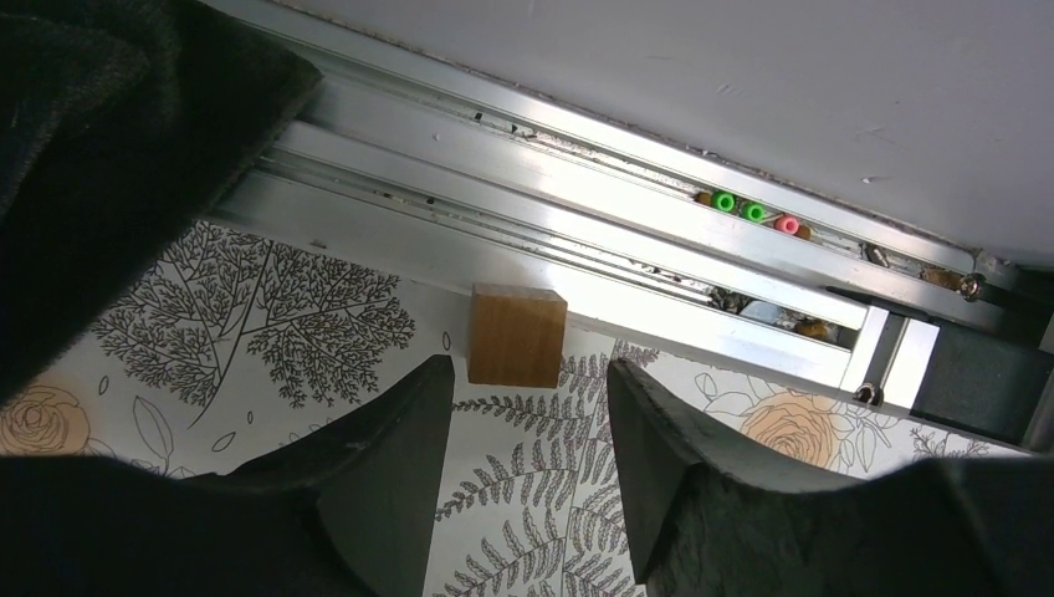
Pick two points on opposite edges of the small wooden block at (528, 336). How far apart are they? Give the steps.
Actual size ~ 2.6 cm
Endpoints: (470, 333), (563, 339)
Apparent size = sqrt((563 - 470)**2 + (339 - 333)**2) = 93 px
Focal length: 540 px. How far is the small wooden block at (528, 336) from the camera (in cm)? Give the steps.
Depth = focal length * actual size / apparent size = 540 * 2.6 / 93 = 15.1 cm
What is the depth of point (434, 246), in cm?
18.4
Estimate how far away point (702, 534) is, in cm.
6.8
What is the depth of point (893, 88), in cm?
13.1
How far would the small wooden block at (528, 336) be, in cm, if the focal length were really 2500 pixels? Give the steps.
Depth = focal length * actual size / apparent size = 2500 * 2.6 / 93 = 69.9 cm
